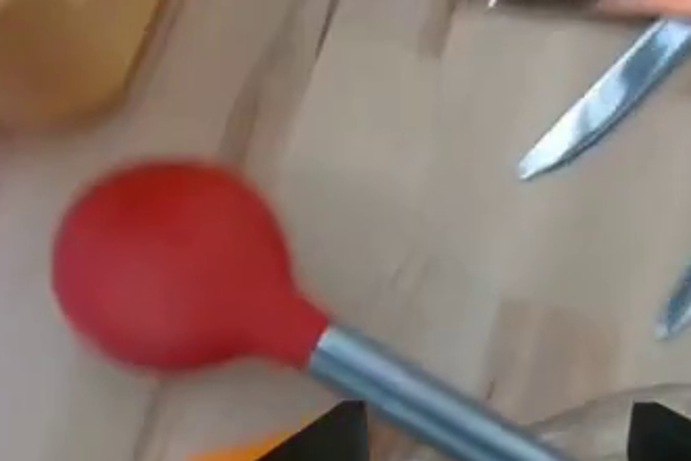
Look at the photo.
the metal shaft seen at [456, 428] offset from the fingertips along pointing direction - 75mm
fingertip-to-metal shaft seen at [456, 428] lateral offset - 6mm to the left
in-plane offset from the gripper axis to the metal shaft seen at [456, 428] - 6mm to the left; 42mm down
